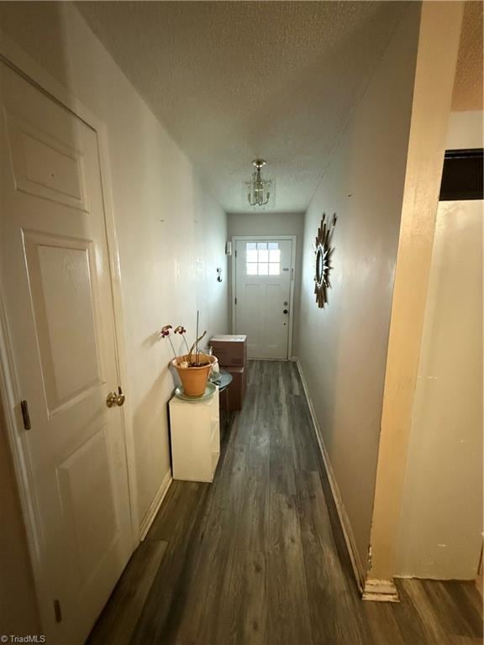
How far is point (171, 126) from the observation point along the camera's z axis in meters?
1.74

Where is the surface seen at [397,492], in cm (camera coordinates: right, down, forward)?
(69, 75, 117)

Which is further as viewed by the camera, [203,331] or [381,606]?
[203,331]

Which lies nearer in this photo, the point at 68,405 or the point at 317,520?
the point at 68,405

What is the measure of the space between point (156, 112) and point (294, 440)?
8.79 ft

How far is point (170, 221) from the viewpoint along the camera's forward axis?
1914 millimetres

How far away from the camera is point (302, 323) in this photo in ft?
13.1

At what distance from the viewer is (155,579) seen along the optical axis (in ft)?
4.33

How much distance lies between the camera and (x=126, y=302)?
134 cm

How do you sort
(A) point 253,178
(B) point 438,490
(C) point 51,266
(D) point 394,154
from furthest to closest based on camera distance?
(A) point 253,178
(B) point 438,490
(D) point 394,154
(C) point 51,266

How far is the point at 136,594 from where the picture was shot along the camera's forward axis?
1257 mm

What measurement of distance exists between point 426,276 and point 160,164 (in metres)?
1.68

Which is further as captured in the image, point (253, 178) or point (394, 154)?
point (253, 178)

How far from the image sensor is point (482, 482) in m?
1.22

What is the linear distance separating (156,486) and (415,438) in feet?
5.13

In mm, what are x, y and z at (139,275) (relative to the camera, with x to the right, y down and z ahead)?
(-566, -257, 1454)

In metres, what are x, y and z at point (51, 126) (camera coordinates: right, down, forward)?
(-0.63, -0.65, 0.88)

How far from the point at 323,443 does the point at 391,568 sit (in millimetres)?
1000

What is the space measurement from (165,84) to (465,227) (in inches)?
61.2

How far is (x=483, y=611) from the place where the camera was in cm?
119

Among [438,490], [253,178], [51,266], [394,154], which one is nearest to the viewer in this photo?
[51,266]

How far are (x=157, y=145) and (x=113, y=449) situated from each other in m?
1.78

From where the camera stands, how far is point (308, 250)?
141 inches
